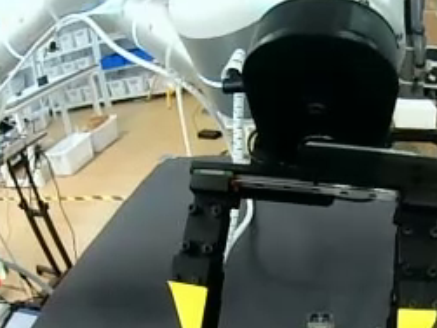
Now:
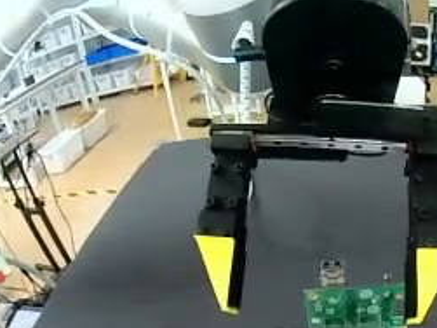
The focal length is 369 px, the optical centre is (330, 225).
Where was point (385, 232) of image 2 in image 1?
[383, 274]
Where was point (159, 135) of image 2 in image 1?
[166, 147]
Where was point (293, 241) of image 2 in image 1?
[289, 274]
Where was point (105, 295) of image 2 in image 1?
[97, 315]
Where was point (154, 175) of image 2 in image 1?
[155, 192]
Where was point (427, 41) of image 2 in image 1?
out of view
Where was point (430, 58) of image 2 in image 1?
out of view
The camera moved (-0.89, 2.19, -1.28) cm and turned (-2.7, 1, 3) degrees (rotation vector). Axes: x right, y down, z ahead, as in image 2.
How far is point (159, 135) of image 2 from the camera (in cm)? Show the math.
Same point in image 1: (166, 147)
Lens distortion: too large to triangulate
Depth by eye ≈ 275.6 cm
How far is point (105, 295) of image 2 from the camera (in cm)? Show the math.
Same point in image 1: (97, 315)
Lens distortion: too large to triangulate
Depth by eye ≈ 41.6 cm
